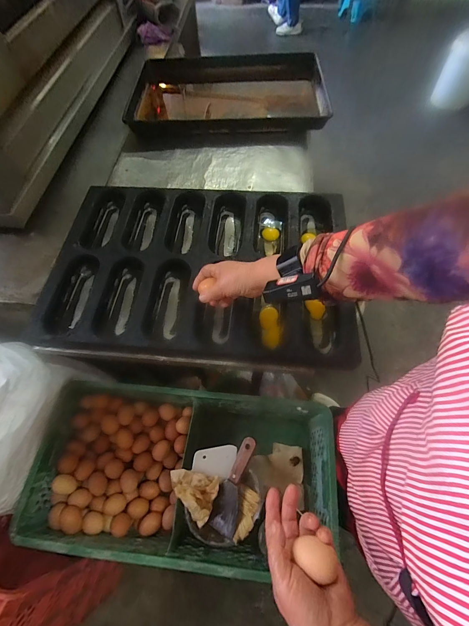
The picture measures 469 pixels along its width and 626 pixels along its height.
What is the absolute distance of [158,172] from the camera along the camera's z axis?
2.514ft

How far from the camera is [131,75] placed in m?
1.172

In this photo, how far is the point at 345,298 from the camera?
374 millimetres

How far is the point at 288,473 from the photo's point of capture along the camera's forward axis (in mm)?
718

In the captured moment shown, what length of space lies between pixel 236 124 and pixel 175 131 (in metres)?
0.186

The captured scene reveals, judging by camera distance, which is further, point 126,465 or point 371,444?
point 126,465

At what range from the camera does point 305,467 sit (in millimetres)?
761

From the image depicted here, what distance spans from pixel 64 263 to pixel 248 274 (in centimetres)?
40.4

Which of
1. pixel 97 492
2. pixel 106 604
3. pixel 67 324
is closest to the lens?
pixel 67 324

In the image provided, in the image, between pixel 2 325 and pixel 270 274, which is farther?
pixel 2 325

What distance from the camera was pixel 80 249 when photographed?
1.955 ft

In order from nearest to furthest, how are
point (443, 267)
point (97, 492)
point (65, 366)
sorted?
1. point (443, 267)
2. point (97, 492)
3. point (65, 366)

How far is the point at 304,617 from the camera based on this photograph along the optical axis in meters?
0.269

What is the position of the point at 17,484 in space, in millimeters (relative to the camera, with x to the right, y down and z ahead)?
(-462, 366, 604)

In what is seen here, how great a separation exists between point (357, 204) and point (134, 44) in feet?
4.362

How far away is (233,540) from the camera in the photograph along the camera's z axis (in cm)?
59.1

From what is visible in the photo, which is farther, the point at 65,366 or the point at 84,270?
the point at 65,366

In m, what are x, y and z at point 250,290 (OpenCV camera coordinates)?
(0.026, -0.035, 0.443)

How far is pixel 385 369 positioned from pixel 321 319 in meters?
0.896

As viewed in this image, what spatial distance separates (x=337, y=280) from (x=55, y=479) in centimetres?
75.4

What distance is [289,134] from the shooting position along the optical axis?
2.793 ft

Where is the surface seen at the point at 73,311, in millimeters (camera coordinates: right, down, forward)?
(-331, -2, 581)

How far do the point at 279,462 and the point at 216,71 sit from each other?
1.291 meters
